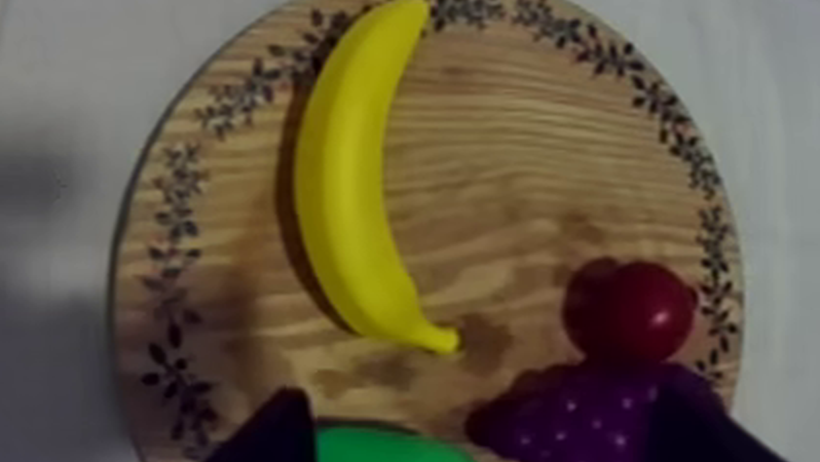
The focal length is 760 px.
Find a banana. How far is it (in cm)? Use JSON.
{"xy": [361, 275], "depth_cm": 29.8}
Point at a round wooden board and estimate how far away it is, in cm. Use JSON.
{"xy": [552, 174], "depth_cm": 37.8}
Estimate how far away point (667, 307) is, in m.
0.35
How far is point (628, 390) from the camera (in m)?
0.34
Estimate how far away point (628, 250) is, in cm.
39.7
